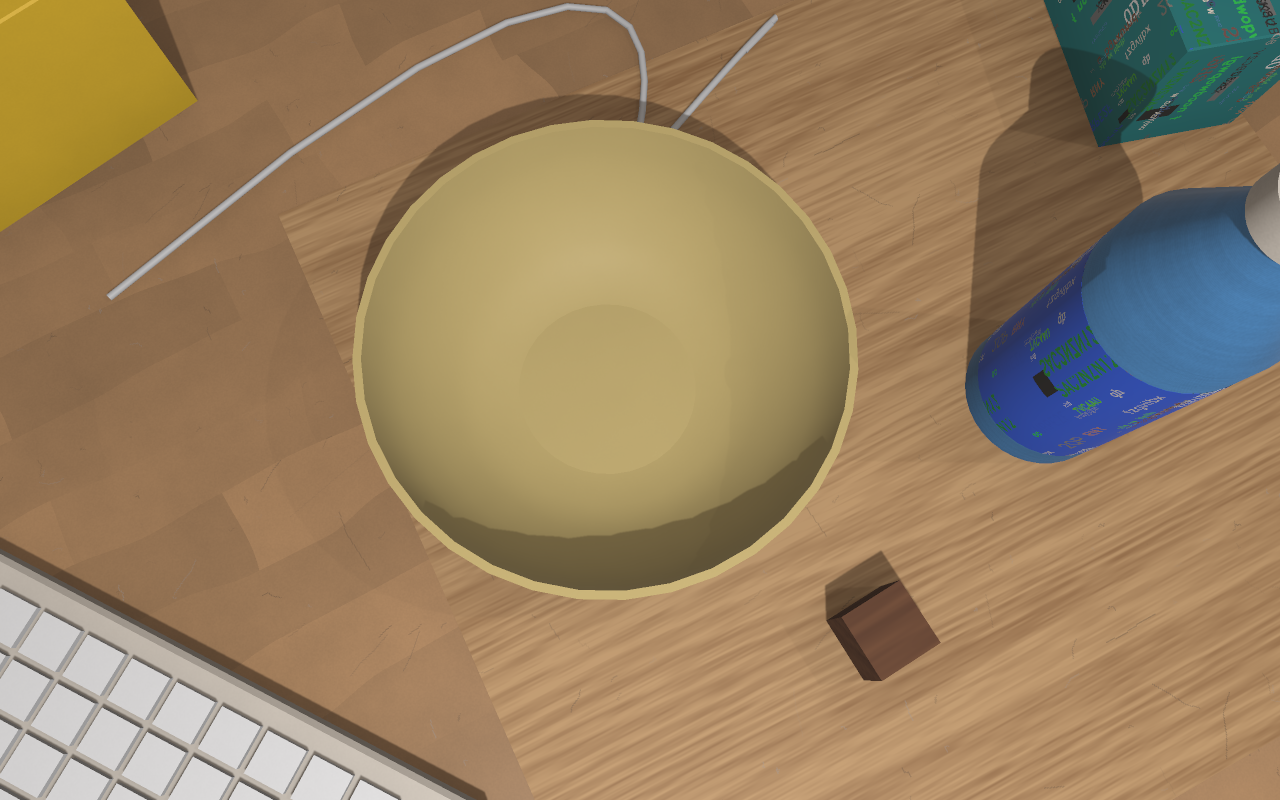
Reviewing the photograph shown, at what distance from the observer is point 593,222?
0.40 metres

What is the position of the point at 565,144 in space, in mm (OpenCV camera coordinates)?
(-29, -98, 376)

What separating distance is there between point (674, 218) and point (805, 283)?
2.46 inches

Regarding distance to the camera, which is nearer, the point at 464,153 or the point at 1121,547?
the point at 1121,547

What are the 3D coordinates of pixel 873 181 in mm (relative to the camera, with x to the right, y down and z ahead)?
(104, -97, 434)

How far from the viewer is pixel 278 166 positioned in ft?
1.40

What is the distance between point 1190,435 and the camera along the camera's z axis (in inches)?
16.03

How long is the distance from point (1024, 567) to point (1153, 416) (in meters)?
0.09

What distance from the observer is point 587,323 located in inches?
16.06

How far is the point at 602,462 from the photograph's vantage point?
392 mm

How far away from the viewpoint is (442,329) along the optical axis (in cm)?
38.7

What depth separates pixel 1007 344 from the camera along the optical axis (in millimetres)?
367

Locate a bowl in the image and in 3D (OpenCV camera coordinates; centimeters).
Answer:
(605, 360), at (-1.4, -1.6, 40.4)

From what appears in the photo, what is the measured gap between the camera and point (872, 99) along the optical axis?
1.461 ft

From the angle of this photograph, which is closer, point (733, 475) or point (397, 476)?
point (397, 476)

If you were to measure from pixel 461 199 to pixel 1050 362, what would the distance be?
0.728 feet

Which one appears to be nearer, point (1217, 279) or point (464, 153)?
point (1217, 279)

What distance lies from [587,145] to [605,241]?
4.4 cm
